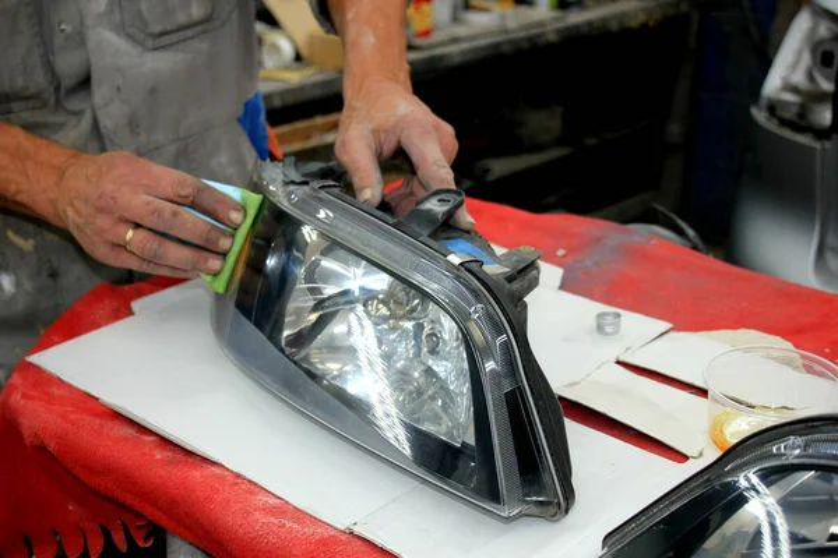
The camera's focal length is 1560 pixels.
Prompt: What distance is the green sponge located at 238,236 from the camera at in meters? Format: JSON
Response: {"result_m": 1.63}

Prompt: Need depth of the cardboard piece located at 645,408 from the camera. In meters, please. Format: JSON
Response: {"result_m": 1.53}

